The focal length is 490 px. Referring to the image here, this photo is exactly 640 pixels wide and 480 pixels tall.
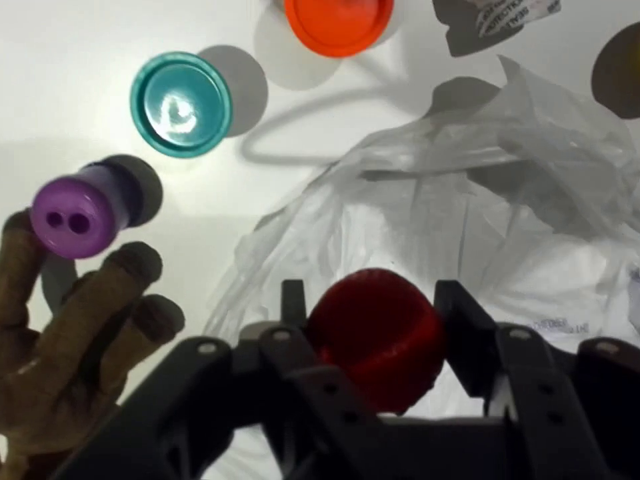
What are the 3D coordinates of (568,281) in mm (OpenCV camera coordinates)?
(162, 27, 334)

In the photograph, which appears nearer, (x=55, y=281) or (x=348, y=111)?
(x=348, y=111)

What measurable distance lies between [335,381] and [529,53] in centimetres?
26.5

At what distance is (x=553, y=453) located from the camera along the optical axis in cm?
8.0

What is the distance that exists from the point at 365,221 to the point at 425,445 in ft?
0.742

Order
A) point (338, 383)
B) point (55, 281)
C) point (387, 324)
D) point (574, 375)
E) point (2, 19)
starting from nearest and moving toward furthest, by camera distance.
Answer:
point (338, 383)
point (574, 375)
point (387, 324)
point (2, 19)
point (55, 281)

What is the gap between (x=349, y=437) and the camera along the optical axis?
8.2 cm

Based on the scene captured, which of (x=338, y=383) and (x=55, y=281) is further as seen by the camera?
(x=55, y=281)

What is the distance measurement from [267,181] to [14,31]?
17.0 centimetres

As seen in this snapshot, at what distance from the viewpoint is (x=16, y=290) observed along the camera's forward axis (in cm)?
26.9

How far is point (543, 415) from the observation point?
0.300 feet

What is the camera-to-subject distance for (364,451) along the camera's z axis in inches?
3.07

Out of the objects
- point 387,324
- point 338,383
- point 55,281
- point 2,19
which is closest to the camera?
point 338,383

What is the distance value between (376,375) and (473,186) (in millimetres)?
203

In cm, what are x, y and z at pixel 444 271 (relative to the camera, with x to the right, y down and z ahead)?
(8.1, 2.1, 32.6)

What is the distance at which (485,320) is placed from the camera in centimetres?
13.9

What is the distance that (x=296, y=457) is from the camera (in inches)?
4.00

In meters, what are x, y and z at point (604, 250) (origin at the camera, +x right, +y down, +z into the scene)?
(0.178, 0.007, 0.321)

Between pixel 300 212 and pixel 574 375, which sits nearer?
pixel 574 375

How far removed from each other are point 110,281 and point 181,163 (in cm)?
8.4

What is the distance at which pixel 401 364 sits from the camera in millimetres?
139

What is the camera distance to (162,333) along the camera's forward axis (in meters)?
0.315

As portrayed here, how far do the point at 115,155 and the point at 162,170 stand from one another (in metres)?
0.030
